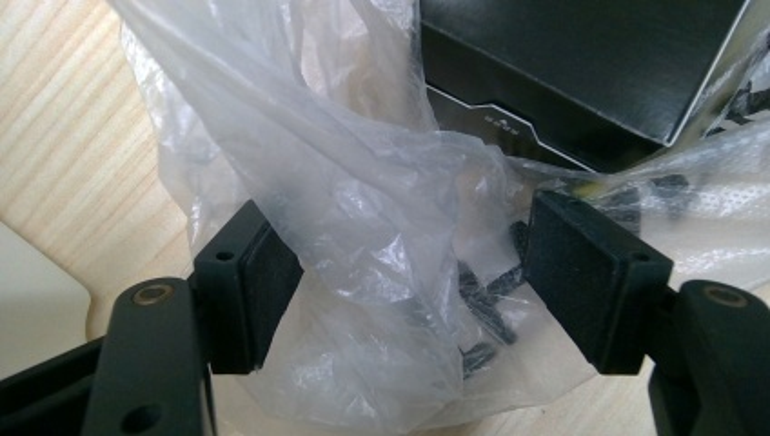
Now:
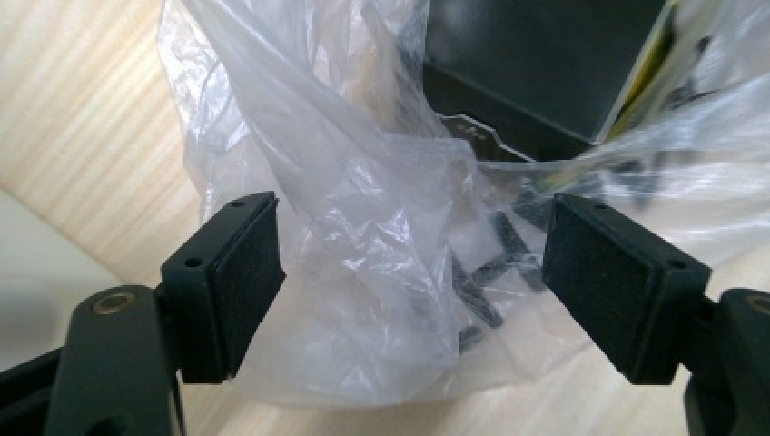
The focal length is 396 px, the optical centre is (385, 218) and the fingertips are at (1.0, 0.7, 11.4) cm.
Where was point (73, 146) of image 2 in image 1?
[34, 132]
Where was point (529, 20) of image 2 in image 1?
out of view
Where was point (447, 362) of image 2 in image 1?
[450, 393]
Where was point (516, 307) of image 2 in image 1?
[531, 322]
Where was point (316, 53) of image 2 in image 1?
[301, 42]
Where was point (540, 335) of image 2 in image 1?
[556, 350]
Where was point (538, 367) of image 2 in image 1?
[554, 386]
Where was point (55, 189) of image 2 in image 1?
[14, 182]
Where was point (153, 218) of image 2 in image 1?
[126, 218]
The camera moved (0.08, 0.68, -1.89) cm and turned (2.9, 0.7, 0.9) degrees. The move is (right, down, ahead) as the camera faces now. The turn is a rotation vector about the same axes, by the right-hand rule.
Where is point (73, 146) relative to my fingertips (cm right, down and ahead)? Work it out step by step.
Same point in image 1: (34, 132)
Lens distortion: small
Without the rotation = (34, 132) rotated by (-2.9, -0.7, -0.9) degrees = (27, 157)
Shift in x = 27 - 73 = -46 px
Pixels from centre = 27 - 385 = -358 px
Depth = (focal length * move right - pixels from centre * move ahead) / shift = (396 * 0.08 - (-358) * (-1.89)) / (-46) = (31.68 - 676.62) / (-46) = -644.94 / (-46) = 14.0 cm
Right of the camera: about -11.2 cm
Down from the camera: about -2.6 cm
Offset = (right, down, depth) - fingertips = (-11.2, -2.6, 14.0) - (1.0, 0.7, 11.4) = (-12.2, -3.3, 2.6) cm
Between the fingers? no
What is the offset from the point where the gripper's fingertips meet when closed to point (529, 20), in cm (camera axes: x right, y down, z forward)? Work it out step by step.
Same point in image 1: out of view, so can't triangulate
Estimated depth: about 9.7 cm
Right of the camera = (x - centre x) * depth / focal length = (529 - 385) * 9.7 / 396 = 3.5 cm
Down from the camera = (y - centre y) * depth / focal length = (20 - 218) * 9.7 / 396 = -4.8 cm
Offset = (right, down, depth) - fingertips = (3.5, -4.8, 9.7) - (1.0, 0.7, 11.4) = (2.5, -5.5, -1.7) cm
Between the fingers? no
